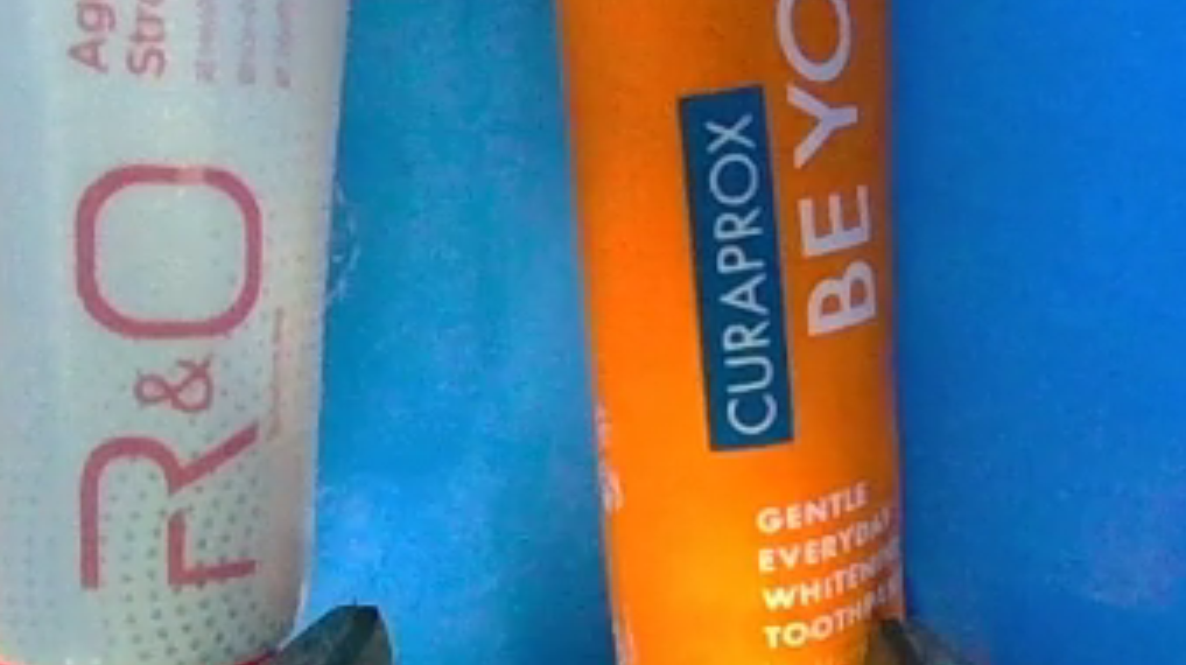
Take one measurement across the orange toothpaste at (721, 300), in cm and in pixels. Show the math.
True size ≈ 2.7 cm
Endpoints: (591, 303), (888, 298)
Size in pixels = √((888 - 591)² + (303 - 298)²) = 297 px
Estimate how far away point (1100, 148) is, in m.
0.113
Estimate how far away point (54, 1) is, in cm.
11.8
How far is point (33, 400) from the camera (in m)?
0.125
